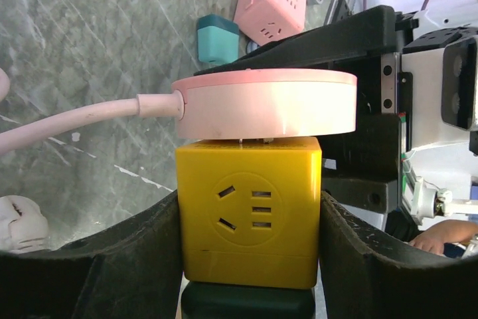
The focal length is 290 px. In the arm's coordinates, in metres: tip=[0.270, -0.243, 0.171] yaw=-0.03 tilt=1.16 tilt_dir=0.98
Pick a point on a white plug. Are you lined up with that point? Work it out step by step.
White plug: at (16, 222)
Going straight down, the gripper lands at: (120, 179)
Offset right in the picture ≈ -0.077 m
Offset up in the picture ≈ -0.019 m
Picture right, in the arm's axes = (cos(yaw), sin(yaw)) = (cos(-0.03), sin(-0.03)) = (1.000, -0.030)
Picture up, in the arm's axes = (-sin(yaw), cos(yaw)) = (0.030, 1.000)
Move = offset right × picture right + offset up × picture up = -0.077 × (1.000, -0.030) + (-0.019) × (0.030, 1.000) = (-0.078, -0.017) m
Goal = tip + move = (0.270, -0.243) + (-0.078, -0.017) = (0.192, -0.260) m
Length of the move = √((-0.078)² + (-0.017)²) = 0.080 m
Lined up (within 0.02 m)? 0.080 ≥ 0.02, so no
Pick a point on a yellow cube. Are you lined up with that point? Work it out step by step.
Yellow cube: at (249, 183)
Going straight down, the gripper lands at: (120, 179)
Offset right in the picture ≈ -0.027 m (measured in the arm's xy plane; from this camera angle, the point appears right of the landing spot)
Offset up in the picture ≈ 0.009 m
Picture right, in the arm's axes = (cos(yaw), sin(yaw)) = (cos(-0.03), sin(-0.03)) = (1.000, -0.030)
Picture up, in the arm's axes = (-sin(yaw), cos(yaw)) = (0.030, 1.000)
Move = offset right × picture right + offset up × picture up = -0.027 × (1.000, -0.030) + 0.009 × (0.030, 1.000) = (-0.027, 0.010) m
Goal = tip + move = (0.270, -0.243) + (-0.027, 0.010) = (0.243, -0.233) m
Length of the move = √((-0.027)² + 0.010²) = 0.029 m
Lined up (within 0.02 m)? 0.029 ≥ 0.02, so no
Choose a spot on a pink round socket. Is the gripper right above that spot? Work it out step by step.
Pink round socket: at (267, 103)
Going straight down, the gripper lands at: (120, 179)
Offset right in the picture ≈ -0.021 m (measured in the arm's xy plane; from this camera angle, the point appears right of the landing spot)
Offset up in the picture ≈ 0.041 m
Picture right, in the arm's axes = (cos(yaw), sin(yaw)) = (cos(-0.03), sin(-0.03)) = (1.000, -0.030)
Picture up, in the arm's axes = (-sin(yaw), cos(yaw)) = (0.030, 1.000)
Move = offset right × picture right + offset up × picture up = -0.021 × (1.000, -0.030) + 0.041 × (0.030, 1.000) = (-0.020, 0.042) m
Goal = tip + move = (0.270, -0.243) + (-0.020, 0.042) = (0.250, -0.201) m
Length of the move = √((-0.020)² + 0.042²) = 0.047 m
Lined up (within 0.02 m)? 0.047 ≥ 0.02, so no
